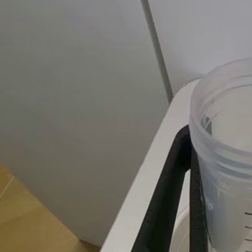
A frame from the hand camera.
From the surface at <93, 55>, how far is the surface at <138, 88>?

51 millimetres.

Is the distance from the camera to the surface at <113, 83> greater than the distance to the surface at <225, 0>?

Yes.

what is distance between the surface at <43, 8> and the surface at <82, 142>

245 millimetres.

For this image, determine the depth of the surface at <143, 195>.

286 millimetres.

